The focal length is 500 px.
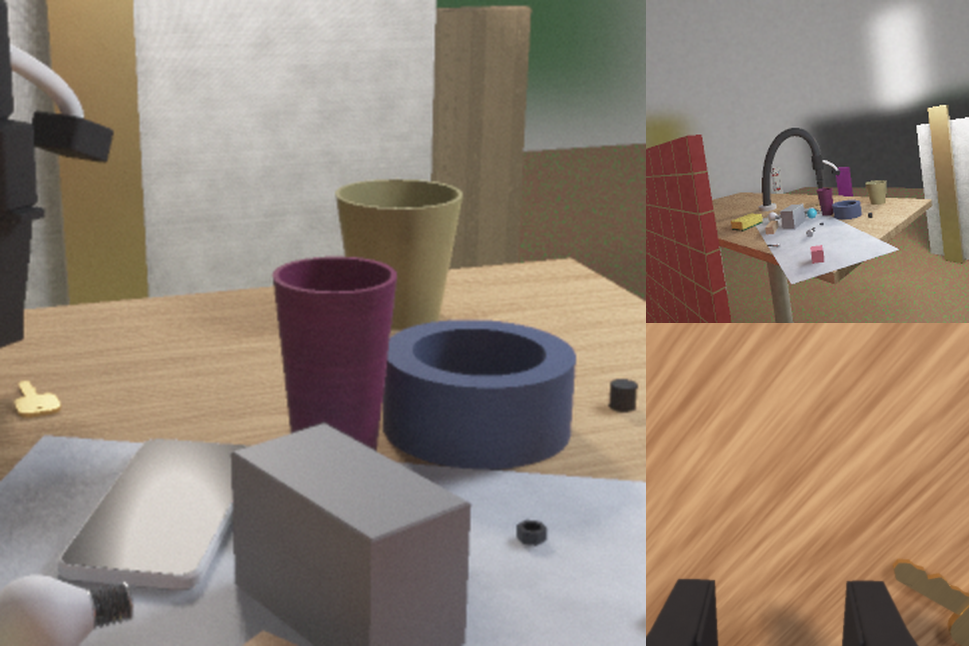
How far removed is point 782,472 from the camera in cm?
13.9

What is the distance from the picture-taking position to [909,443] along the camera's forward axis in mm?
136

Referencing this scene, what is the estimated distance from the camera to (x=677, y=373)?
0.417 feet

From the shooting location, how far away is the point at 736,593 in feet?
0.506

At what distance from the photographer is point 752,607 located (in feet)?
0.513

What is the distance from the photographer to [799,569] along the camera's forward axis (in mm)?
151

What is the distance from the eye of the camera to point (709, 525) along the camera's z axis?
0.145m

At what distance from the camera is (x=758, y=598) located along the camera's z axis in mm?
155

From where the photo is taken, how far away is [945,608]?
0.158m
